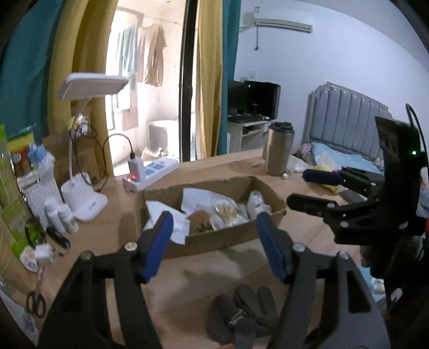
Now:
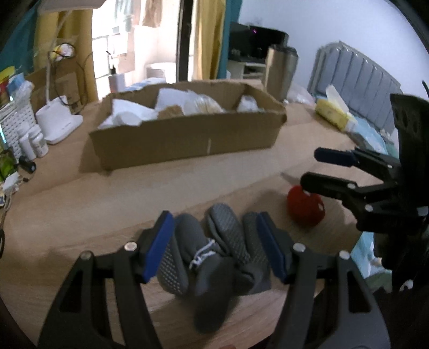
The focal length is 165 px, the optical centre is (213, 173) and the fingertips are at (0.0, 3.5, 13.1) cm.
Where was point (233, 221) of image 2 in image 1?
[252, 295]
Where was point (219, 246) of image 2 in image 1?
[245, 312]
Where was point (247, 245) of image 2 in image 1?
[262, 309]
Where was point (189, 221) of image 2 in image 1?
[224, 299]
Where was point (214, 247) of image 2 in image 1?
[242, 313]
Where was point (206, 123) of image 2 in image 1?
[228, 231]
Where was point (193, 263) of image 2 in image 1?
[230, 323]
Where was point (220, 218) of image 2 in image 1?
[243, 294]
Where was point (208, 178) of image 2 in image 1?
[231, 266]
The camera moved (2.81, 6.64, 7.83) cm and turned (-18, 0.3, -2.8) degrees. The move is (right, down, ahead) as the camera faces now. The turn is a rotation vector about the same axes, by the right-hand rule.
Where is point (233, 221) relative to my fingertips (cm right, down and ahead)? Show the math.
Same point in image 1: (252, 295)
Lens distortion: too large to triangulate
Estimated depth ~ 14.9 cm
Right of the camera ~ 1.9 cm
Down from the camera ~ 4.5 cm
From the fingertips = (right, down, depth) - fingertips = (1.9, 4.5, 14.9) - (0.0, 3.5, 13.1) = (1.9, 1.0, 1.8) cm
Is that point where the fingertips would close? maybe
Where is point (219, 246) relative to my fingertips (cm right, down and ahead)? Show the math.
Same point in image 1: (245, 312)
Lens distortion: too large to triangulate
Estimated depth ~ 12.3 cm
Right of the camera ~ 0.5 cm
Down from the camera ~ 5.8 cm
From the fingertips = (right, down, depth) - fingertips = (0.5, 5.8, 12.3) - (0.0, 3.5, 13.1) = (0.5, 2.3, -0.8) cm
Is that point where the fingertips would close? no
